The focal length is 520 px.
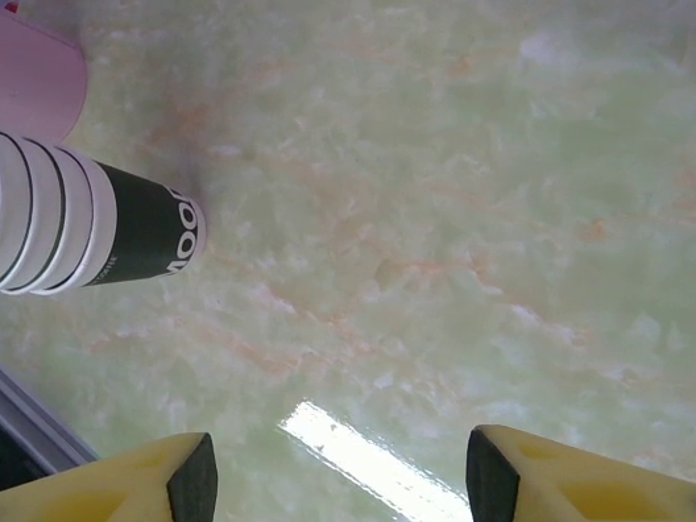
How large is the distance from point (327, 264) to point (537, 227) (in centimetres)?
13.0

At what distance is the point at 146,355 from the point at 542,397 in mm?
287

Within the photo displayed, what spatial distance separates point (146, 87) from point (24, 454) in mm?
342

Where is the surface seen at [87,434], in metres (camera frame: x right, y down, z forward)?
(-0.218, 0.145, 0.422)

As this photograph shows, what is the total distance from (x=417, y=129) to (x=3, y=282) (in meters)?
0.243

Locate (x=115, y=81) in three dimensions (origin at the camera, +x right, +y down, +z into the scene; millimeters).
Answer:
(-196, -152, 422)

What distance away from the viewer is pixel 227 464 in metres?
0.365

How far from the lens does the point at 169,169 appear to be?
0.394 m

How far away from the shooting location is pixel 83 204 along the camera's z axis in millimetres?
268

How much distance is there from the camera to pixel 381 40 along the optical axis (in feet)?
1.073

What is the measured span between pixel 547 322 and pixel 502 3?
18.5 cm

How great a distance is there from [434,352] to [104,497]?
0.832ft

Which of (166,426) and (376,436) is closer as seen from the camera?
(376,436)

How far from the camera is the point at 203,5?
387 millimetres

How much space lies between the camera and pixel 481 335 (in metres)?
0.297

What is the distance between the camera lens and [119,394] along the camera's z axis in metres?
0.409

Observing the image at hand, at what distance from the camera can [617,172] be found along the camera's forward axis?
10.70 inches

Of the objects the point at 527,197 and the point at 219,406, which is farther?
the point at 219,406

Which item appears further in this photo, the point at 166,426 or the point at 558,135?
the point at 166,426

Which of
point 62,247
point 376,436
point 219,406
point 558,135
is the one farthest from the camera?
point 219,406

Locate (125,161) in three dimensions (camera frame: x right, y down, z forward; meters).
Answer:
(-0.183, -0.082, 0.414)

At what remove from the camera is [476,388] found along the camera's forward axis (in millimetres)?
297

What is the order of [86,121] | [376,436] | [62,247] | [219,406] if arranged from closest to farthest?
1. [62,247]
2. [376,436]
3. [219,406]
4. [86,121]
